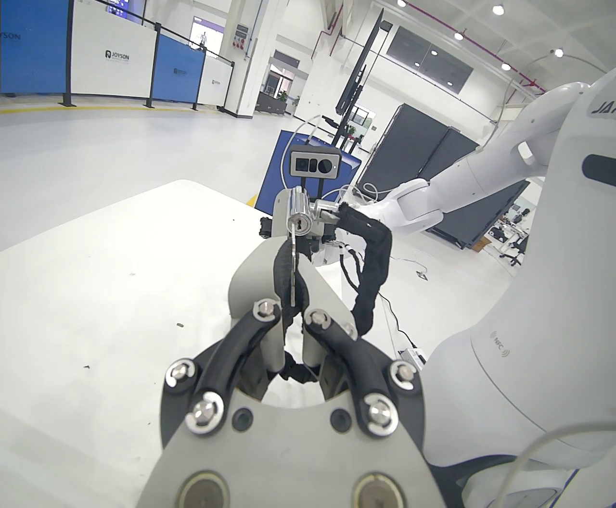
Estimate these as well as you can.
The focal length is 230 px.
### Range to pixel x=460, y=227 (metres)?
~4.03 m

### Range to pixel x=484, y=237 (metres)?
~4.56 m

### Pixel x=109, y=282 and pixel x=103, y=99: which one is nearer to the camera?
Pixel x=109, y=282

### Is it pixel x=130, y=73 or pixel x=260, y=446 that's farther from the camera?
Pixel x=130, y=73

